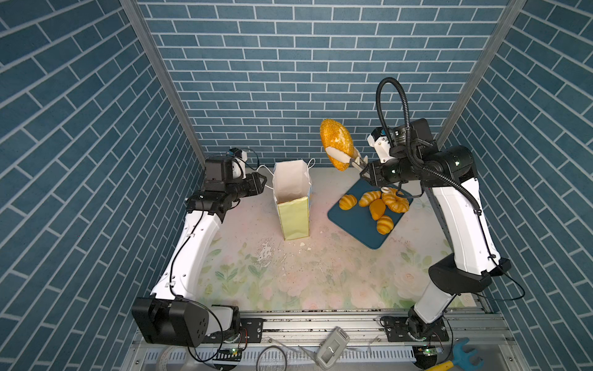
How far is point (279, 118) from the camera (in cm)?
105.1
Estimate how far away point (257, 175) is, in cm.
69.1
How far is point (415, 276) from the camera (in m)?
0.877
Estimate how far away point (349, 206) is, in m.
1.061
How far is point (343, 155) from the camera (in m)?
0.699
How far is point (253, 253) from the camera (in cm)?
93.5
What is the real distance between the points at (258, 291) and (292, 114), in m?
0.751
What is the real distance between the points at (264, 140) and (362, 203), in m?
0.577
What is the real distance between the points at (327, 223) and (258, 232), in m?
0.308
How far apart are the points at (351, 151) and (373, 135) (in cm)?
13.9
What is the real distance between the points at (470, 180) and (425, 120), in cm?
14.6
